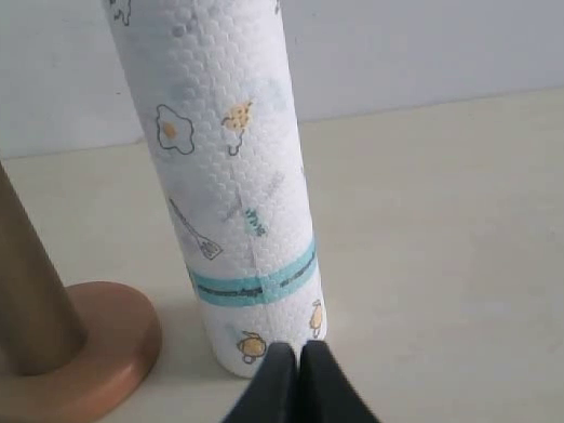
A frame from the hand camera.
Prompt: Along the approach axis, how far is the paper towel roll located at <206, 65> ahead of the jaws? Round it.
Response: The paper towel roll located at <206, 65> is 0.15 m ahead.

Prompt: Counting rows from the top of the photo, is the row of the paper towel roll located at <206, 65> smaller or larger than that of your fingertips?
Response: The row number is smaller for the paper towel roll located at <206, 65>.

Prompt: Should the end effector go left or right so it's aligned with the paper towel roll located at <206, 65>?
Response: That's left.

